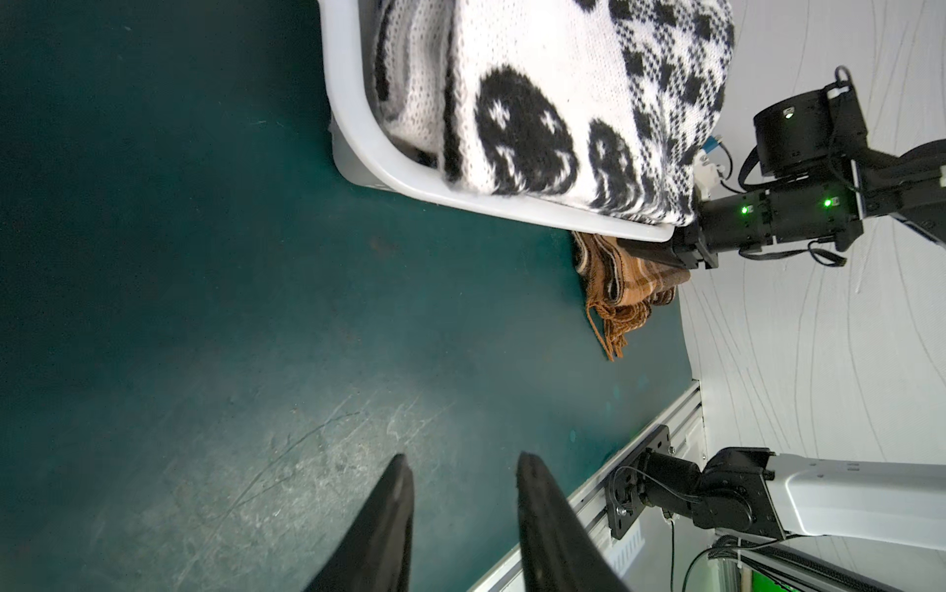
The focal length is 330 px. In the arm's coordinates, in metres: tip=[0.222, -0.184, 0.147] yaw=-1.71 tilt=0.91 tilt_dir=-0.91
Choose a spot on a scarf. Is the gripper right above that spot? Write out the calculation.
Scarf: at (629, 279)
Where the gripper would land: (317, 405)
Gap right in the picture ≈ 0.330 m
Gap up in the picture ≈ 0.098 m
Picture right, in the arm's axes = (cos(yaw), sin(yaw)) = (cos(-1.71), sin(-1.71)) = (-0.139, -0.990)
Picture up, in the arm's axes = (-sin(yaw), cos(yaw)) = (0.990, -0.139)
Move = gap right × picture right + gap up × picture up = 0.330 × (-0.139, -0.990) + 0.098 × (0.990, -0.139) = (0.051, -0.340) m
Target = tip + move = (0.222, -0.184) + (0.051, -0.340) = (0.273, -0.524) m
Length of the move = √(0.051² + (-0.340)²) = 0.344 m
Lined up (within 0.02 m)? 0.344 ≥ 0.02, so no
